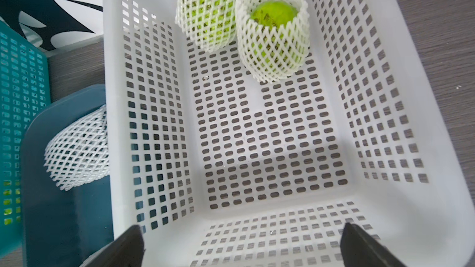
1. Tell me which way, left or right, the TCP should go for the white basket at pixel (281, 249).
Right
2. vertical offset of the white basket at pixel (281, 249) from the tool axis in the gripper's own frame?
Down 87 millimeters
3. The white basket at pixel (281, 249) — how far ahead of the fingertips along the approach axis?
49 millimeters
